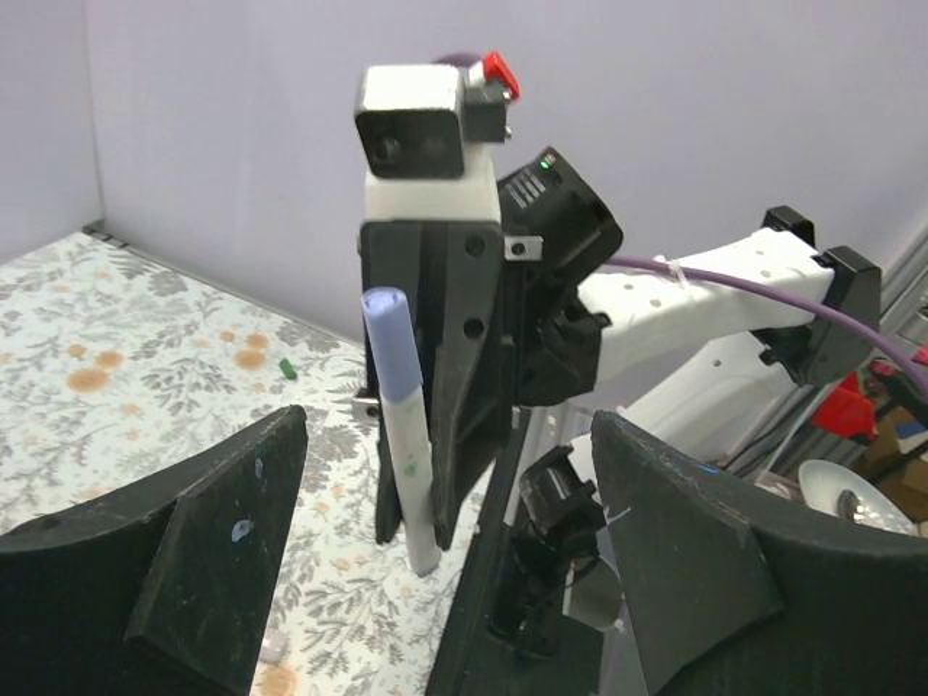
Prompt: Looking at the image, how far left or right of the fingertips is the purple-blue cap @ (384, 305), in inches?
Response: 0.6 inches to the left

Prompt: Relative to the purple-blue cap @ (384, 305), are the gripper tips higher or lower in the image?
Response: lower

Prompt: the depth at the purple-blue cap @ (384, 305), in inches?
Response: 5.8 inches

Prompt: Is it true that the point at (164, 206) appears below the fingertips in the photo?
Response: no

